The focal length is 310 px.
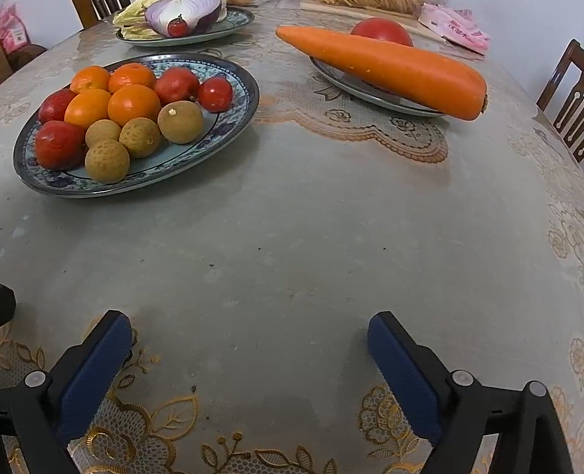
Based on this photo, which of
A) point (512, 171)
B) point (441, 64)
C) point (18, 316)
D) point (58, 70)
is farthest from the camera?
point (58, 70)

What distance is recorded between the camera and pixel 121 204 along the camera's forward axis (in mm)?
144

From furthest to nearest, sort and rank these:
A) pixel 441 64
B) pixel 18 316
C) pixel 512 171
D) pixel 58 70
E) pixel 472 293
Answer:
pixel 58 70
pixel 512 171
pixel 441 64
pixel 472 293
pixel 18 316

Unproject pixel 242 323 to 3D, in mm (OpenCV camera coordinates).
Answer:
(-19, 35, 118)

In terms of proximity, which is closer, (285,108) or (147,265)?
(147,265)

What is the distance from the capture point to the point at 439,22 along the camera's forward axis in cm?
42.9

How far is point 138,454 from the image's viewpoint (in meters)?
0.08

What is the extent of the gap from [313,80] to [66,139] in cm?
20.3

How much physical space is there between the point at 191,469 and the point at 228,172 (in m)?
0.15

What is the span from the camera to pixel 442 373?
0.239 feet

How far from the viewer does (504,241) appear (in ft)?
0.54

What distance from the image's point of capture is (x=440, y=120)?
0.774 feet

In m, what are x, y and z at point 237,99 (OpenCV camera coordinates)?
(-0.035, -0.093, 0.189)

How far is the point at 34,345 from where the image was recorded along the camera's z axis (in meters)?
0.09

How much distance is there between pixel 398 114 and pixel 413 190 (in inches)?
3.53

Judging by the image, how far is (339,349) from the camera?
116 millimetres

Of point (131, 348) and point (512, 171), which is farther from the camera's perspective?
point (512, 171)

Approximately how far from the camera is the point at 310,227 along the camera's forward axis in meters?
0.15

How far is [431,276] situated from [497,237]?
2.70 inches

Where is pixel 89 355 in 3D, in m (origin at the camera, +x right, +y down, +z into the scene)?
(-0.058, 0.035, 0.070)

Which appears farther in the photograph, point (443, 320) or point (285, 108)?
point (285, 108)

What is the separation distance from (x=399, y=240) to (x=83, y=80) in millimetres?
230

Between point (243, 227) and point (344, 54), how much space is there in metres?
0.16
